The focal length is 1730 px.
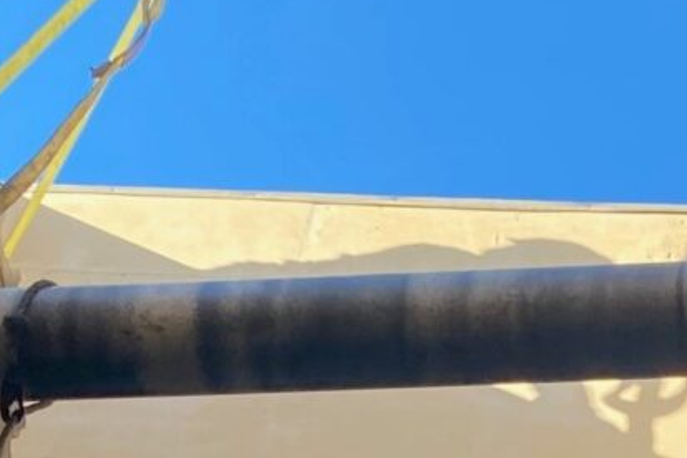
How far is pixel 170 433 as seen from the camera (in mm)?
6347

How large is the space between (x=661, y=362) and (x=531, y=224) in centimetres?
338

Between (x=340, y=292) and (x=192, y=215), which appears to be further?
(x=192, y=215)

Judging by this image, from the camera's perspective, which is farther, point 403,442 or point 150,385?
point 403,442

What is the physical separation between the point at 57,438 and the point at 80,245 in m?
0.95

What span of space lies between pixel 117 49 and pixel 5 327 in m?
1.28

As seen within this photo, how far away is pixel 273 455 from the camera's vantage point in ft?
20.4

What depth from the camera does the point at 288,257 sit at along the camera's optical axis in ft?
22.5

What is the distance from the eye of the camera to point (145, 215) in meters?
7.14

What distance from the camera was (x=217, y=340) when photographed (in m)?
3.76

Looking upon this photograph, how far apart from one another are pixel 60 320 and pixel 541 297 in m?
1.08

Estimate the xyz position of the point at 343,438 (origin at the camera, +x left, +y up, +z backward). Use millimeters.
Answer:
(-1, -754, -6231)

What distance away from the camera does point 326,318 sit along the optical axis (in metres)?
3.68

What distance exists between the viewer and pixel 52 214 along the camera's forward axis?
7198 mm

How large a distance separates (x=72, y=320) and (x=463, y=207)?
331 centimetres

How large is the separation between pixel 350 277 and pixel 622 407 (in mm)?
2748

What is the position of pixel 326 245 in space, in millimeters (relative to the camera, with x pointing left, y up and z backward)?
(65, -66, -6882)

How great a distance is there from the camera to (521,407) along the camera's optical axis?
628 centimetres

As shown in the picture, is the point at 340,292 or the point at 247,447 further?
the point at 247,447

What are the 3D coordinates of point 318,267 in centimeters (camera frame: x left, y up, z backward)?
(10, -15, -679)

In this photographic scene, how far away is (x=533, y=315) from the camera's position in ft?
11.7
